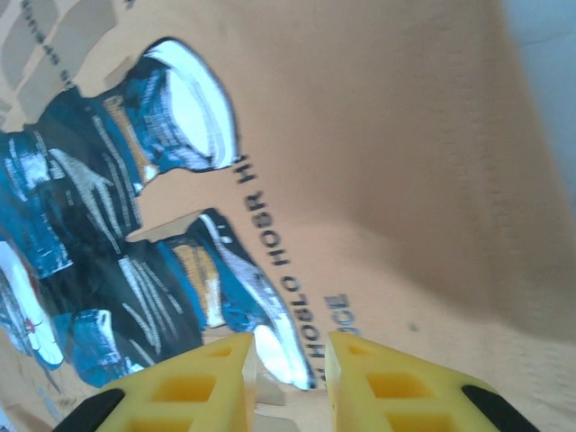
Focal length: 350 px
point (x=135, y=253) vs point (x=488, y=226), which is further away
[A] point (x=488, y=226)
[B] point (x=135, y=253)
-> [B]
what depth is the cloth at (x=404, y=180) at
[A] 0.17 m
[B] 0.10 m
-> [B]
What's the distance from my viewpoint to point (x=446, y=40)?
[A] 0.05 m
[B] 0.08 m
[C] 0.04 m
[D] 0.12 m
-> [B]
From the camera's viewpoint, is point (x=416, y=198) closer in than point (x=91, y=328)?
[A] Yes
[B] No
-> [A]
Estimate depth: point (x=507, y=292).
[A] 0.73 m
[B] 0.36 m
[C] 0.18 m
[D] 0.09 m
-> [D]
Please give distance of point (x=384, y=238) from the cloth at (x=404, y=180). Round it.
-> 0.02 m.
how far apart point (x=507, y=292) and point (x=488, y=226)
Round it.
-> 0.02 m.
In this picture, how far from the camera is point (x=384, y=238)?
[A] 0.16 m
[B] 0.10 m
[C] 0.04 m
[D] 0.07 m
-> [B]
